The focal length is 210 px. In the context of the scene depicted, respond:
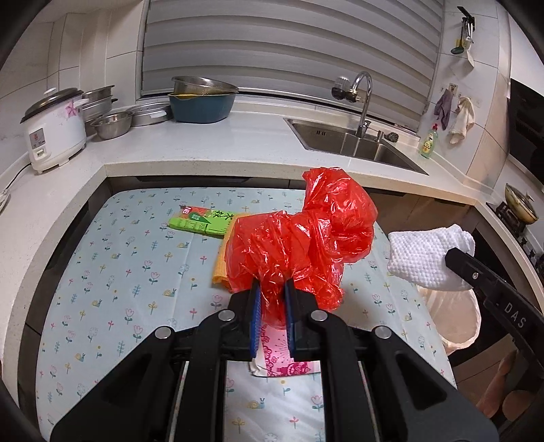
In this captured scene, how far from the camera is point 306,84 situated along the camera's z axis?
880mm

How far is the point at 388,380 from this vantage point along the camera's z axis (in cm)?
4.2

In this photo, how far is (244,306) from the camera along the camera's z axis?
86 mm

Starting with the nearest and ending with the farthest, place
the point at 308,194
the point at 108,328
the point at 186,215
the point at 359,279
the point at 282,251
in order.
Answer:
the point at 282,251
the point at 308,194
the point at 108,328
the point at 359,279
the point at 186,215

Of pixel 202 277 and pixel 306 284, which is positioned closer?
pixel 306 284

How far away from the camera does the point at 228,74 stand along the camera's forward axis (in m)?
0.802

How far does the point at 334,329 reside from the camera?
68 millimetres

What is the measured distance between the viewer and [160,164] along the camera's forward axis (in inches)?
17.15

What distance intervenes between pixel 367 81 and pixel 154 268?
102.7cm

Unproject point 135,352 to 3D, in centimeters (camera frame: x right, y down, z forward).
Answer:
(-4.9, 4.7, 5.1)

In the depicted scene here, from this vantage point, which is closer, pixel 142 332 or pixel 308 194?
pixel 308 194

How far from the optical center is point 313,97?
927mm

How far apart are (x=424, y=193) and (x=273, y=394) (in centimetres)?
75.0

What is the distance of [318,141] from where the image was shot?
3.107 feet

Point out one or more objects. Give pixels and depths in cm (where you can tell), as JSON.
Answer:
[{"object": "crumpled red plastic bag", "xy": [303, 235], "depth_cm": 13.2}, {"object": "white L-shaped counter", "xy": [204, 150], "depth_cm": 49.6}, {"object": "patterned table", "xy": [112, 272], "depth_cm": 27.0}, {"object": "pan", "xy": [520, 204]}, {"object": "pink wrapper", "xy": [286, 364], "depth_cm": 19.4}, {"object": "blue basin", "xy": [202, 104], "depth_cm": 62.1}]

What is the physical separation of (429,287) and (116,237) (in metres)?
0.490

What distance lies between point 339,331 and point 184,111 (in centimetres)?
80.0

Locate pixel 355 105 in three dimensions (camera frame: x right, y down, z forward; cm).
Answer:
(45.6, -63.7, 96.6)
